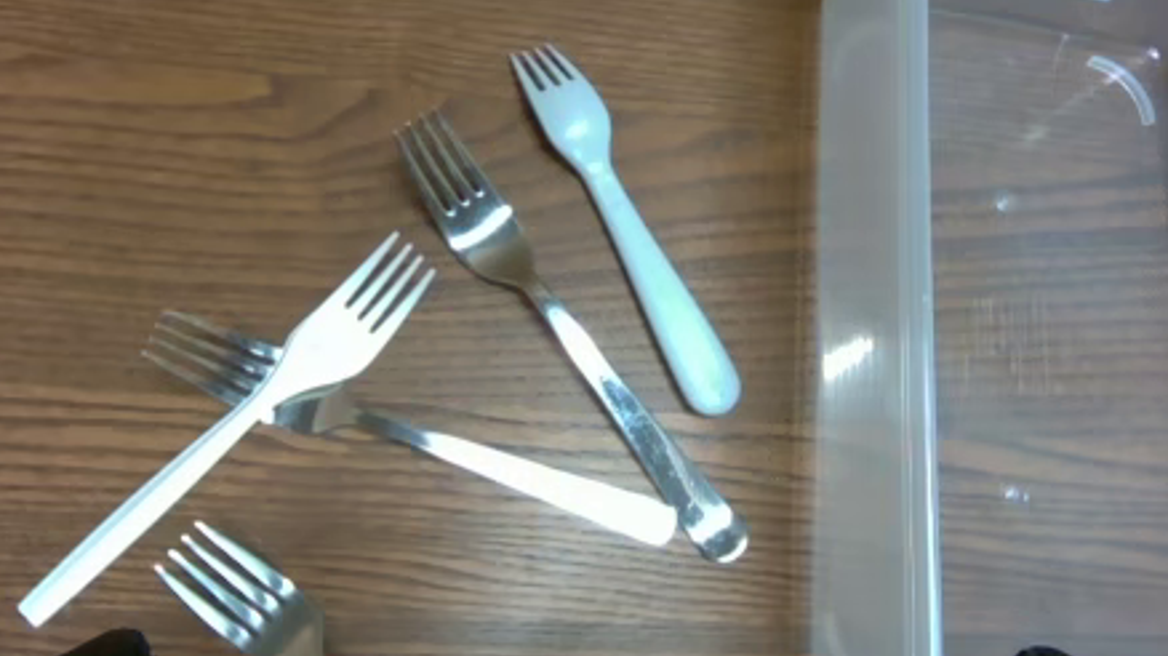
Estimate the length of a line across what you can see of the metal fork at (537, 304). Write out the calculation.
True size ≈ 19.9 cm
Edge pixels: (406, 125), (726, 562)
Size in the image = √((726 − 406)² + (562 − 125)²) = 542 px
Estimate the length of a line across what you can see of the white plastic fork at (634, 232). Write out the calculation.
True size ≈ 15.8 cm
Edge pixels: (537, 48), (727, 408)
Size in the image = √((727 − 537)² + (408 − 48)²) = 407 px
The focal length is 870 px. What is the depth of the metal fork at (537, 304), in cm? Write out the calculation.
Distance = focal length × true size / size in the image = 870 × 19.9 / 542 = 31.9 cm
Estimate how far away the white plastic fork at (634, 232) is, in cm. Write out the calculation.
Distance = focal length × true size / size in the image = 870 × 15.8 / 407 = 33.8 cm
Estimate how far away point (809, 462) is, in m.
0.32
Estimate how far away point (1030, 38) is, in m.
0.38
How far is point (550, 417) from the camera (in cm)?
31.0
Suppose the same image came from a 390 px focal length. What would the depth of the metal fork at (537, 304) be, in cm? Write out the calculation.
Distance = focal length × true size / size in the image = 390 × 19.9 / 542 = 14.3 cm
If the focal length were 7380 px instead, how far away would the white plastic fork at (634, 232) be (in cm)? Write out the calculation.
Distance = focal length × true size / size in the image = 7380 × 15.8 / 407 = 286.5 cm
